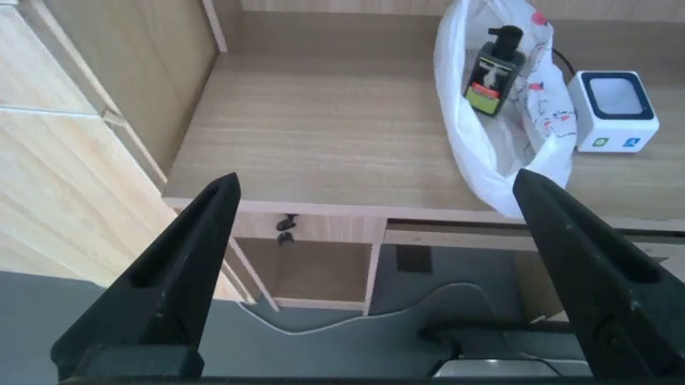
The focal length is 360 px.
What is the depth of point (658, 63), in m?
0.65
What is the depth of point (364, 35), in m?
0.69
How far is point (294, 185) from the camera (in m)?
0.50
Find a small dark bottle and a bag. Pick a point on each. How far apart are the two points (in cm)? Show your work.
Small dark bottle: at (500, 60), depth ≈ 49.9 cm
Bag: at (510, 142), depth ≈ 54.3 cm
Difference in the image plane ≈ 11.5 cm
Depth difference = 54.3 - 49.9 = 4.4 cm
Total distance = √(difference in the image plane² + depth difference²) = √(11.5² + 4.4²) = 12.3 cm
